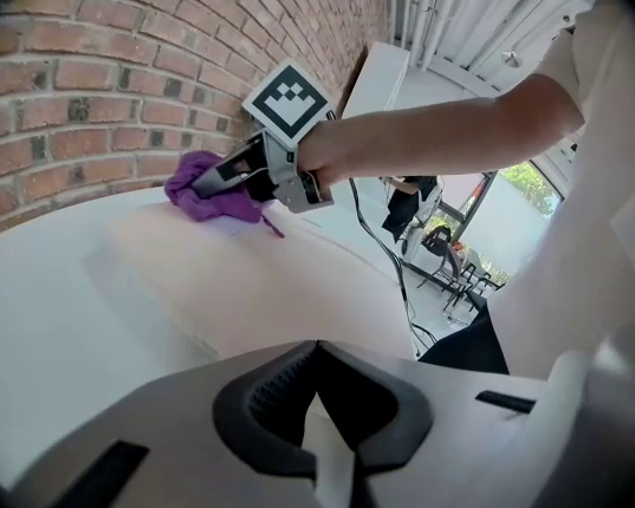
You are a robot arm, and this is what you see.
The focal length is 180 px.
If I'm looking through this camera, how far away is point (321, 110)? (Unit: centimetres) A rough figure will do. about 15 cm
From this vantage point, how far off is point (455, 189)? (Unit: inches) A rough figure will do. about 96 in
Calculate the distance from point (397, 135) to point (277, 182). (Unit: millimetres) about 138 mm
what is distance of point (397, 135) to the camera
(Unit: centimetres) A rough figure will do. about 16 cm
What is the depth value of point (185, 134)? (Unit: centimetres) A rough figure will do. about 35 cm
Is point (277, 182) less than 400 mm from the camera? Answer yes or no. yes
